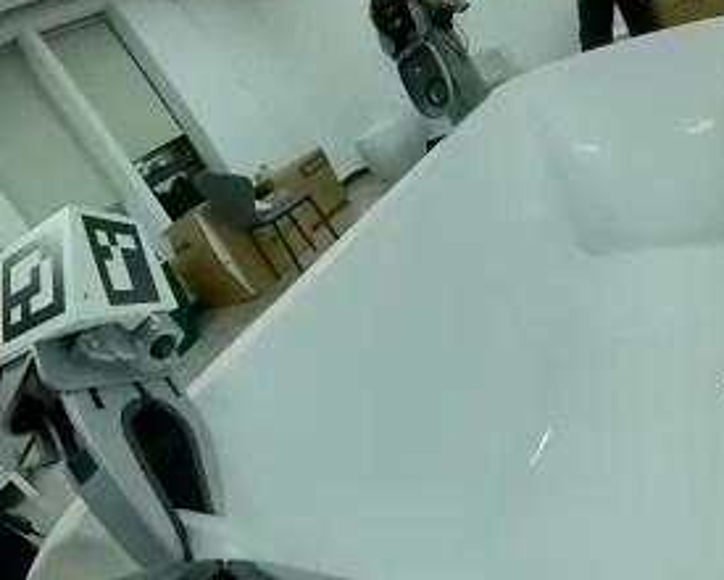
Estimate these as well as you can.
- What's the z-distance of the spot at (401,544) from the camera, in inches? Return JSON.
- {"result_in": 16.6}
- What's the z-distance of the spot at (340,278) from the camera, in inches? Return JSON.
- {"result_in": 17.4}
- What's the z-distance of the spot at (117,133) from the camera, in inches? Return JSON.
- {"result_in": 104.9}
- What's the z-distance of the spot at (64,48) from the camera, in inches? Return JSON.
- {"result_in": 94.0}
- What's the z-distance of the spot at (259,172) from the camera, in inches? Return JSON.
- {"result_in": 129.2}
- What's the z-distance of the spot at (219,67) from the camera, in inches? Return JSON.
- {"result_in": 129.5}
